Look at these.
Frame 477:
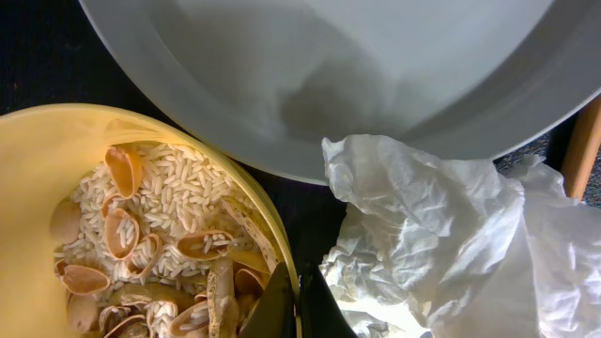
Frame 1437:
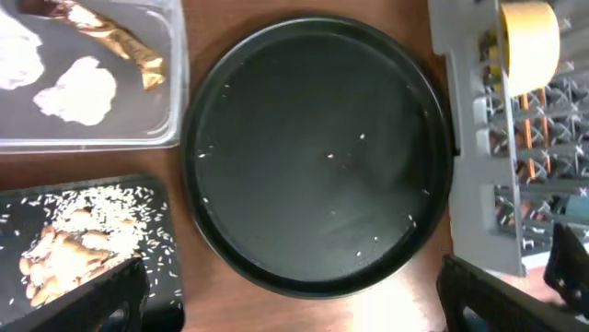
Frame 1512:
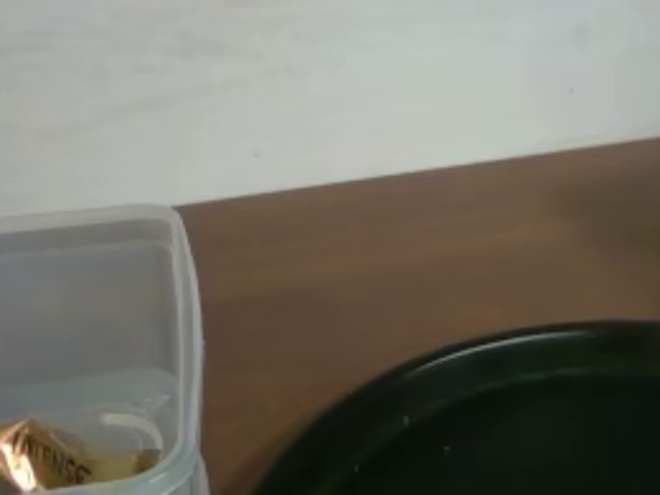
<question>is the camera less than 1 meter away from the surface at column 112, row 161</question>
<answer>Yes</answer>
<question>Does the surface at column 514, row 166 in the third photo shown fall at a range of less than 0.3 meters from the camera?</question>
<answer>No</answer>
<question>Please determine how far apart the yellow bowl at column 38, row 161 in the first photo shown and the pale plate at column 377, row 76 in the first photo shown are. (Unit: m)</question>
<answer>0.128</answer>
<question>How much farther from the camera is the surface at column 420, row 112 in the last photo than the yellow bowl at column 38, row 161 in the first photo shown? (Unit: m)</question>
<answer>0.550</answer>
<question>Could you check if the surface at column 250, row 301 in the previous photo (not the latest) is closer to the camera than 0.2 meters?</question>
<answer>No</answer>
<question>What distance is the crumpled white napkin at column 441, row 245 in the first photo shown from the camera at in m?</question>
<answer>0.081</answer>
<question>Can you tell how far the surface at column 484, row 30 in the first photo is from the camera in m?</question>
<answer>0.108</answer>
